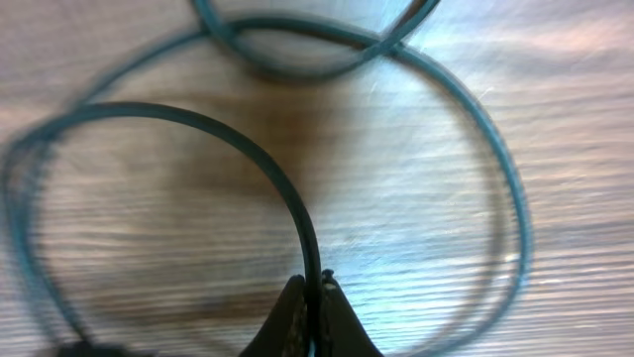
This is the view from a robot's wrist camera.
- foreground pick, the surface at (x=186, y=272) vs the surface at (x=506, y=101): surface at (x=506, y=101)
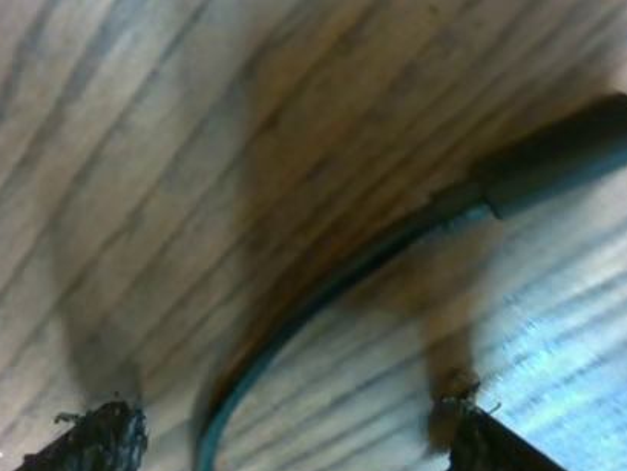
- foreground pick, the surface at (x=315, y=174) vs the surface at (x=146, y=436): surface at (x=315, y=174)
